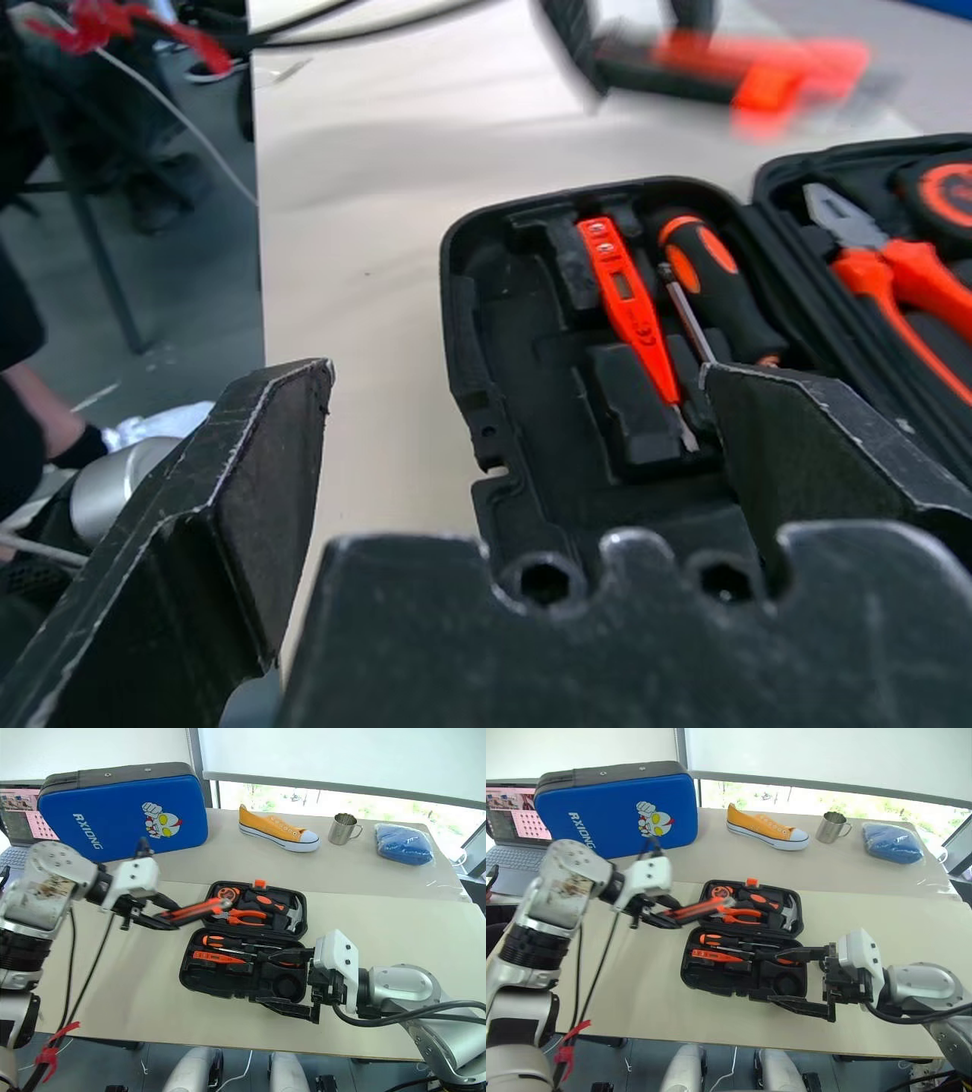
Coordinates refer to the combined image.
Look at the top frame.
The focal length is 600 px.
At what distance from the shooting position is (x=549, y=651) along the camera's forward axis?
0.142 feet

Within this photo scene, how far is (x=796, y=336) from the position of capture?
227 mm

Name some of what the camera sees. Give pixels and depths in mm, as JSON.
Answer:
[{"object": "slim orange tester screwdriver", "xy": [626, 305], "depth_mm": 240}, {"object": "black-and-orange handled screwdriver", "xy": [719, 293], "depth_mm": 240}]

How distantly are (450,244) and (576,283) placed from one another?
0.055m

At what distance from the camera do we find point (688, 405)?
21.3 centimetres

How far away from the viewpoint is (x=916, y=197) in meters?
0.263

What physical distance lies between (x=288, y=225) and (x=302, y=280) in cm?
4.7

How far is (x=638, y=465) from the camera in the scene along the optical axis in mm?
200

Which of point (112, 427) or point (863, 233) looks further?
point (112, 427)

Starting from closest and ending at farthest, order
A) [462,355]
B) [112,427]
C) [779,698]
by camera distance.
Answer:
[779,698], [462,355], [112,427]

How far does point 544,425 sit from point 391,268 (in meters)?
0.126

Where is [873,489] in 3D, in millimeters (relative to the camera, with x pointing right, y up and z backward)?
(41, -14, -62)

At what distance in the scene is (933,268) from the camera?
23.5 centimetres

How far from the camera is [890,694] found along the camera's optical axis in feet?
0.132

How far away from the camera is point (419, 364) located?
259mm

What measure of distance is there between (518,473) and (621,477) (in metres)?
0.038

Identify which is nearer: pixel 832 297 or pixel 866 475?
pixel 866 475

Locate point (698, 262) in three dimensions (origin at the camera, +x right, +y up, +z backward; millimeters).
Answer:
(91, 40, -251)
